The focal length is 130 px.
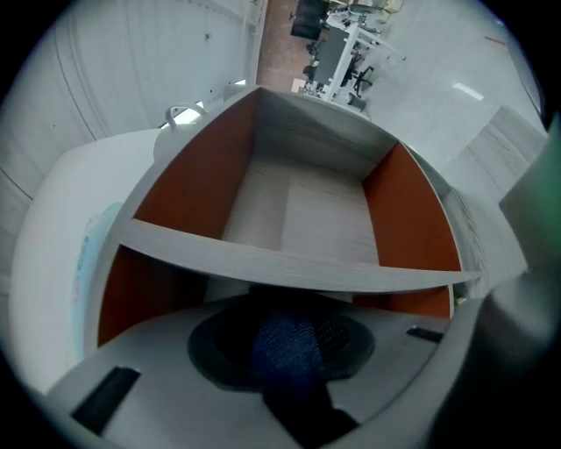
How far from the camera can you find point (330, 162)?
0.27 m

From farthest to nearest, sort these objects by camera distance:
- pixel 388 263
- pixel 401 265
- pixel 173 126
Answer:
pixel 388 263
pixel 401 265
pixel 173 126

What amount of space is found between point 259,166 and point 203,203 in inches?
6.91

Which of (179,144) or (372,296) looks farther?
(372,296)

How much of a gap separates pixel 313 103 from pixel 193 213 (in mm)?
235

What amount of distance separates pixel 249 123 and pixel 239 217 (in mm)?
141

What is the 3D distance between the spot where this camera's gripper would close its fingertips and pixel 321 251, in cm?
9.9

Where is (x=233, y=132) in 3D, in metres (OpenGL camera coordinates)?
(-0.051, 0.098, -0.120)

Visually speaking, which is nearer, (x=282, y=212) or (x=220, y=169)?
(x=220, y=169)

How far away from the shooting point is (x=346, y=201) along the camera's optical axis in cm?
25.3

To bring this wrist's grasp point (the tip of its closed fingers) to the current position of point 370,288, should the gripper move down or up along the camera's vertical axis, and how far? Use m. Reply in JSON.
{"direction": "up", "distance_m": 0.028}

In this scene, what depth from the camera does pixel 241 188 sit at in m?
0.21

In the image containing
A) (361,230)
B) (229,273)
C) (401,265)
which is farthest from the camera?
(361,230)

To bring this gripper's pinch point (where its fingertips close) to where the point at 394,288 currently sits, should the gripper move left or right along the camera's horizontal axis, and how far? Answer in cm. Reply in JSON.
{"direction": "right", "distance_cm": 4.4}

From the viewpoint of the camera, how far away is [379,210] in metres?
0.23

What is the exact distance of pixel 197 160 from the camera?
75 millimetres

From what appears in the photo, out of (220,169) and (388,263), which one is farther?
(388,263)

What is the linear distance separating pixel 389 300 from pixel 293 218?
0.17 meters

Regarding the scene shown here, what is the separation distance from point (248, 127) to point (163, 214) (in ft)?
0.58

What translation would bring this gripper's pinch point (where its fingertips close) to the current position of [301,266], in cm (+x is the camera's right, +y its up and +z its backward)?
(-0.1, 4.0, 6.7)

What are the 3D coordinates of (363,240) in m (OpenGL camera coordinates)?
(0.150, -0.029, -0.219)

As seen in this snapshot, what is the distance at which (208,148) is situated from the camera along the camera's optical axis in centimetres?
8.3

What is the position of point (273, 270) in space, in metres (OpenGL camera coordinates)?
(-0.002, -0.014, -0.040)

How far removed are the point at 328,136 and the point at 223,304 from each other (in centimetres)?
28.6

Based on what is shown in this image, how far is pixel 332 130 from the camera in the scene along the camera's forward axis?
0.20 metres

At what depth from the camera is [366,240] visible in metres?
0.22

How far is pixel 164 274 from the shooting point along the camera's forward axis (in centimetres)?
6.1
